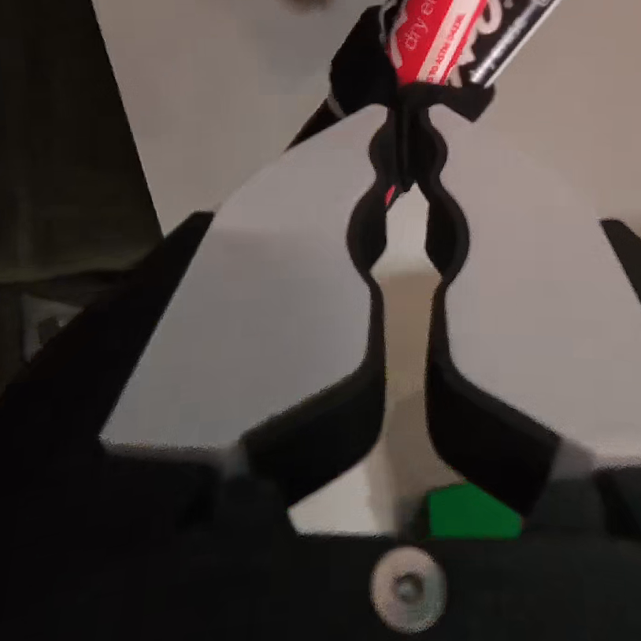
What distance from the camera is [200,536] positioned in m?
0.064

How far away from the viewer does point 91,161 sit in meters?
0.285

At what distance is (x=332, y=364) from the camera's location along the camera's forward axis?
7.8 cm

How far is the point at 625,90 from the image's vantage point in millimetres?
210

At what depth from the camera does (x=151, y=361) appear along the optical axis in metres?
0.080
